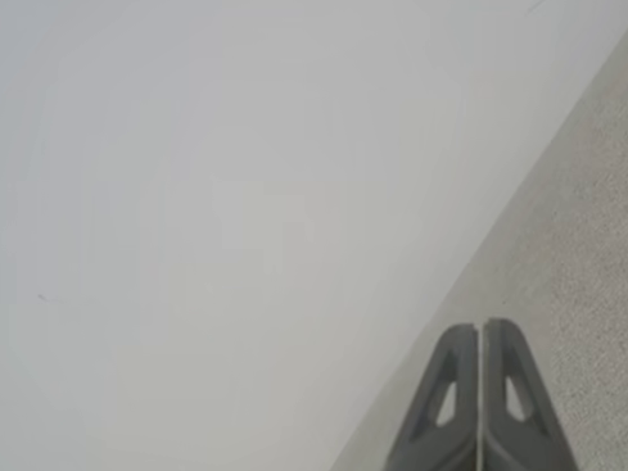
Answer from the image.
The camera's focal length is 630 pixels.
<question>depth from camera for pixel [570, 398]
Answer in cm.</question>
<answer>It's roughly 24.5 centimetres from the lens.</answer>
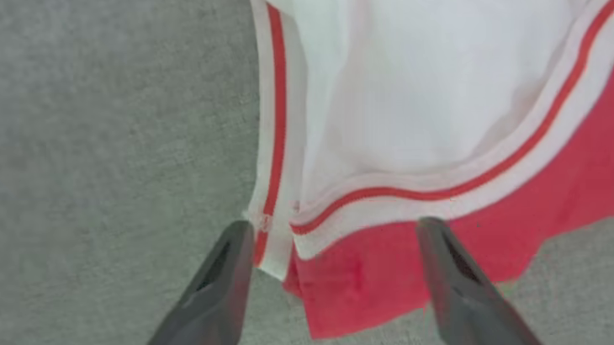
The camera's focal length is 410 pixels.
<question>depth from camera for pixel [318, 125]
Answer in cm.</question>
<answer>It's roughly 13.8 centimetres from the lens.</answer>
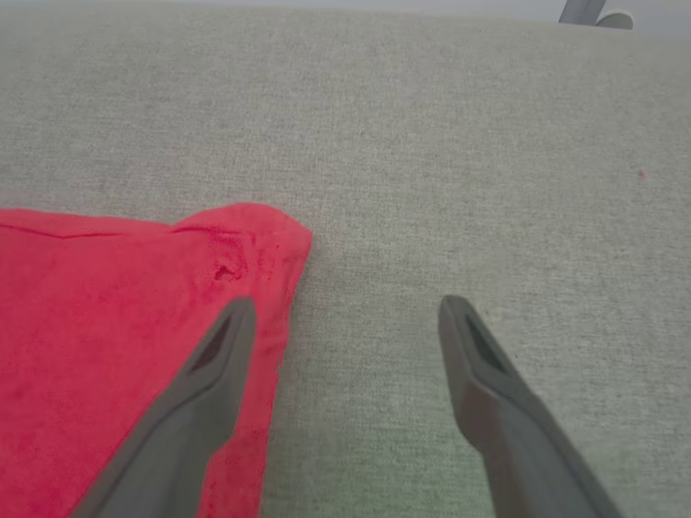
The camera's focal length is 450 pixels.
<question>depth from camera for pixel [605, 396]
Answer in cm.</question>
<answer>It's roughly 16.0 centimetres from the lens.</answer>
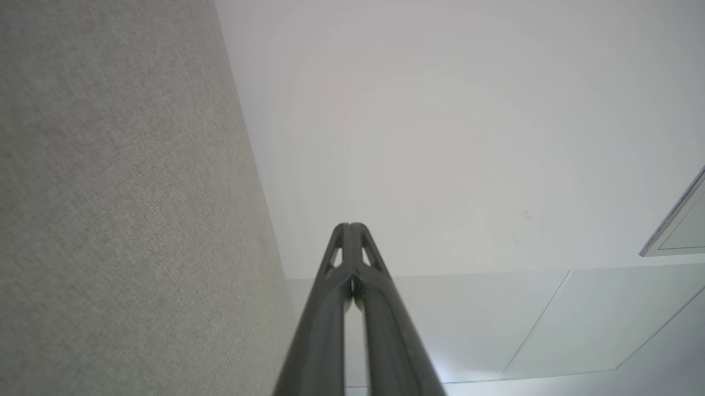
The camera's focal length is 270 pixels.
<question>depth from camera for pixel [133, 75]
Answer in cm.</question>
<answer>It's roughly 17.4 centimetres from the lens.</answer>
